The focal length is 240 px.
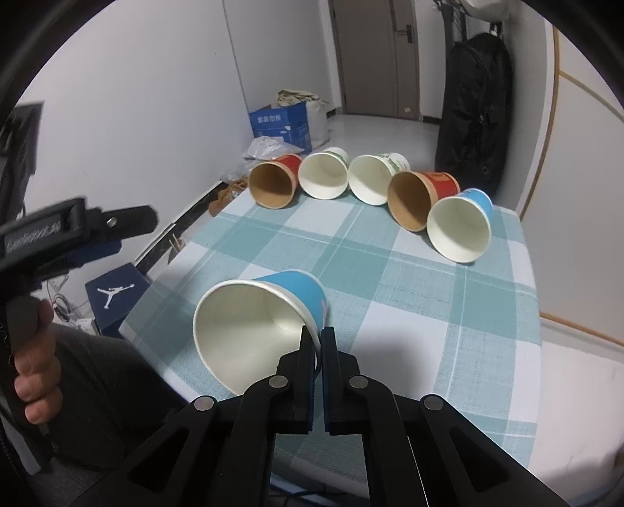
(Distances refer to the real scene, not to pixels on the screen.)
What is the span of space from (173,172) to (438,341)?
124.9 cm

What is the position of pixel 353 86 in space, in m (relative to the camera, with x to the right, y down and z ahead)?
(0.380, -2.000, 2.020)

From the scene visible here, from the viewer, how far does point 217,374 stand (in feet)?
0.40

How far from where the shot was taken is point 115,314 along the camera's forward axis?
0.55 m

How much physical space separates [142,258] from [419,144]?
1.96 meters

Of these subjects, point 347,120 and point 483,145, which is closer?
point 483,145

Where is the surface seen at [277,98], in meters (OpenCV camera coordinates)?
(-0.286, -1.223, 1.361)

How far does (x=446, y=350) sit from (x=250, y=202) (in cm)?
33.1

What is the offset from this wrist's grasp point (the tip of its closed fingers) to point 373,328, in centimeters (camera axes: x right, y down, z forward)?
(4.6, 1.2, 6.8)

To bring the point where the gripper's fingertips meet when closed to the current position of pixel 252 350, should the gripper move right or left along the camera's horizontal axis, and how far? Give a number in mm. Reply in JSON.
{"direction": "left", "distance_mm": 44}

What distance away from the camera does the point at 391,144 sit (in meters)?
1.57

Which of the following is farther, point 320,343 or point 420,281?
point 420,281

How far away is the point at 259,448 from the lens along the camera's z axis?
0.156ft

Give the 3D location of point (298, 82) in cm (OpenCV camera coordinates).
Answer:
(-16.1, -158.9, 156.3)

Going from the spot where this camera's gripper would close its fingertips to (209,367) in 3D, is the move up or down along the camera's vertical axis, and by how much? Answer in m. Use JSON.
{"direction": "down", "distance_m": 0.019}

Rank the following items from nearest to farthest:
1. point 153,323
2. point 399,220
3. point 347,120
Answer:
point 153,323
point 399,220
point 347,120

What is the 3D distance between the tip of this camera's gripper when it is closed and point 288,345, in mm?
43

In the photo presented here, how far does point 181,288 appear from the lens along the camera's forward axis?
254mm

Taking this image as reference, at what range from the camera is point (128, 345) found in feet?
0.67

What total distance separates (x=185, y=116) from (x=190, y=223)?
576mm

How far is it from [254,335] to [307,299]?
0.05 m

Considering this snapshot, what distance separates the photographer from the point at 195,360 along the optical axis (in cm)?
19.1

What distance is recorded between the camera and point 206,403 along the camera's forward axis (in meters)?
0.06

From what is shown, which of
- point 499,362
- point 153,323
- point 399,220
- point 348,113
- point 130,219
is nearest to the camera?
point 130,219

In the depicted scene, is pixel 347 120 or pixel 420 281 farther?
pixel 347 120

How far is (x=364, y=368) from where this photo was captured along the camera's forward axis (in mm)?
174

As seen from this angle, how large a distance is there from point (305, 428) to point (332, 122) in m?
2.55
